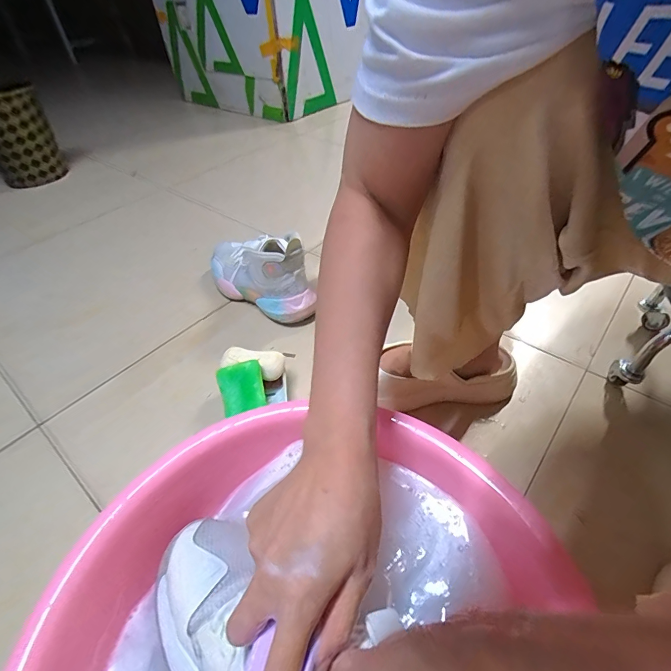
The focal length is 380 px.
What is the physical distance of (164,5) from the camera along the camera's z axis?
5.615 feet

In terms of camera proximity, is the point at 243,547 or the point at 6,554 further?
the point at 6,554

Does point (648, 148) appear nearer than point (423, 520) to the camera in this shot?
Yes

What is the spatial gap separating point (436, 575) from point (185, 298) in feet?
2.190

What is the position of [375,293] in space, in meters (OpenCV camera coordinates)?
(0.030, -0.032, 0.291)

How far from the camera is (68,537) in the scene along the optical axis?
48.2cm

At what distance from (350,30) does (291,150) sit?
0.656 m

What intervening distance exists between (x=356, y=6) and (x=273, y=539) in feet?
6.995

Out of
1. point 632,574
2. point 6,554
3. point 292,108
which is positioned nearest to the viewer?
point 632,574

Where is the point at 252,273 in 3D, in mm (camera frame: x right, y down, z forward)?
(-150, -112, 692)

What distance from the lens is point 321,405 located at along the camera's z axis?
0.264m

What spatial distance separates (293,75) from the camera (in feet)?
5.194

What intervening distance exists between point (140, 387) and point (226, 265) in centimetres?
28.6

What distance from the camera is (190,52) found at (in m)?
1.774

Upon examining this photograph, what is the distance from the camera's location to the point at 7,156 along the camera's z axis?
1307 millimetres

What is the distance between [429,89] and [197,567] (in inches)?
14.90

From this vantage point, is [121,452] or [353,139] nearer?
[353,139]

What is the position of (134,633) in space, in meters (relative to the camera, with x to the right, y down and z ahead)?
(-0.167, 0.247, 0.318)

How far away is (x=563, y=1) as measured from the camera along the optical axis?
0.182 meters

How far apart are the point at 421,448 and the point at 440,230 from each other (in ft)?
0.658

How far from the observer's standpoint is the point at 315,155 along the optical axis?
1.694 metres

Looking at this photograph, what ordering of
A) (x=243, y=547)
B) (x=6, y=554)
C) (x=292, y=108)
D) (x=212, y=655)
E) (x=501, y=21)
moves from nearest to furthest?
(x=501, y=21) → (x=212, y=655) → (x=243, y=547) → (x=6, y=554) → (x=292, y=108)

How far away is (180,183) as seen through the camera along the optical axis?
1.188m
